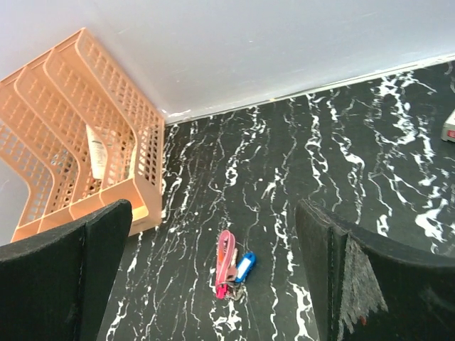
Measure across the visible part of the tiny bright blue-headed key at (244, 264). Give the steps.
True size ~ 5.0 cm
Edges: (235, 282), (252, 252)
Size in the image = sqrt((252 - 235)**2 + (282 - 252)**2) = 34 px
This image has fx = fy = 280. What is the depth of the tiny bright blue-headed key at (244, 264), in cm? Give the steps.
Depth = focal length * true size / size in the image = 280 * 5.0 / 34 = 41.2 cm
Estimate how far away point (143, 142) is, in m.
0.61
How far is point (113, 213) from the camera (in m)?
0.12
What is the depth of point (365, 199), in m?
0.40
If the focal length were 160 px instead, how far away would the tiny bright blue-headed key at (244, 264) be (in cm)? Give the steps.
Depth = focal length * true size / size in the image = 160 * 5.0 / 34 = 23.5 cm
